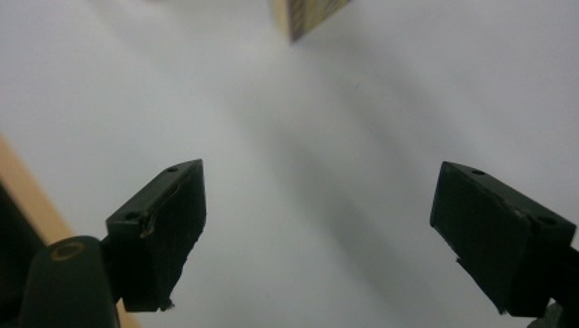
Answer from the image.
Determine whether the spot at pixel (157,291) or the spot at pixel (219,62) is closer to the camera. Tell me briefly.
The spot at pixel (157,291), by the look of it.
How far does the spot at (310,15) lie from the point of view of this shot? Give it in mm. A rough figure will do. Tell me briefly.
Roughly 185 millimetres.
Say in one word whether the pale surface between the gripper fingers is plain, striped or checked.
Plain
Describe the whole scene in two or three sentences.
Two dark gripper fingers are spread apart above a plain, pale surface. The corner of a tan or yellowish object with darker markings pokes in at the top edge, and a light brown edge beside a dark area runs along the lower left. The background is blurry, with a soft shadow across the middle.
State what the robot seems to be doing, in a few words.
Hovering with its gripper open
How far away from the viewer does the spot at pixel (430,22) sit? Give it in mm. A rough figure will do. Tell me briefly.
That's 201 millimetres.
